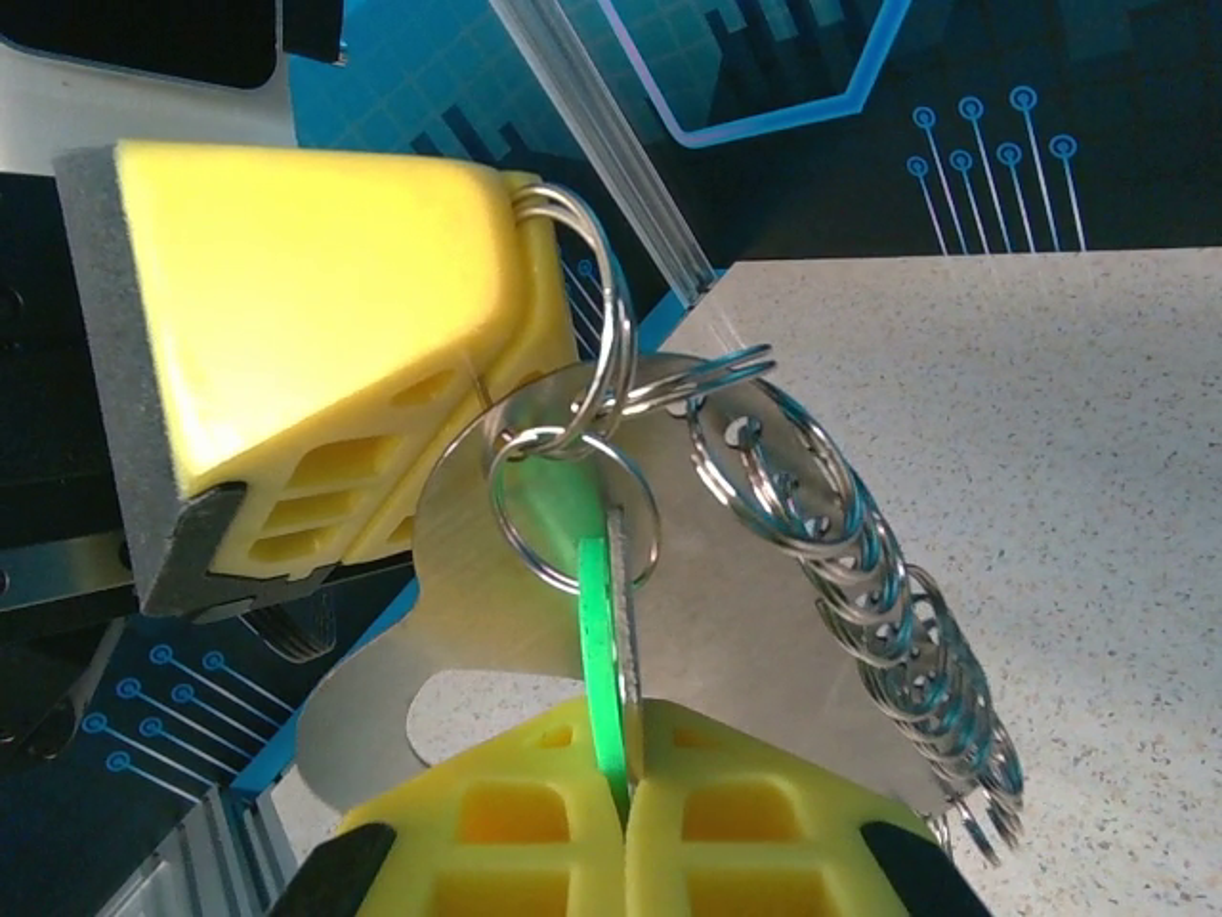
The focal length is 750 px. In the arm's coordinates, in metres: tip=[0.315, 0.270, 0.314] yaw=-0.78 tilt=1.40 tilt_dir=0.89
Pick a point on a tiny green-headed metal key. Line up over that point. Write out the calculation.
Tiny green-headed metal key: pixel (596, 633)
Going straight down, the gripper lands at: (624, 743)
Offset right in the image ~ 0.012 m, ignoring height (the point only appears left of the landing spot because of the viewpoint)
Offset up in the image ~ -0.005 m, ignoring height (the point only appears above the landing spot because of the viewpoint)
Image right, in the arm's axes = (cos(yaw), sin(yaw)) = (cos(-0.78), sin(-0.78)) = (0.711, -0.703)
Image up, in the arm's axes = (-sin(yaw), cos(yaw)) = (0.703, 0.711)
Move = offset right * image right + offset up * image up = 0.012 * (0.711, -0.703) + (-0.005) * (0.703, 0.711) = (0.005, -0.012) m
Goal = tip + move = (0.315, 0.270) + (0.005, -0.012) = (0.320, 0.258) m
Length of the move = sqrt(0.005**2 + (-0.012)**2) = 0.013 m
Lined up to begin with (within 0.02 m)? 0.013 < 0.02, so yes
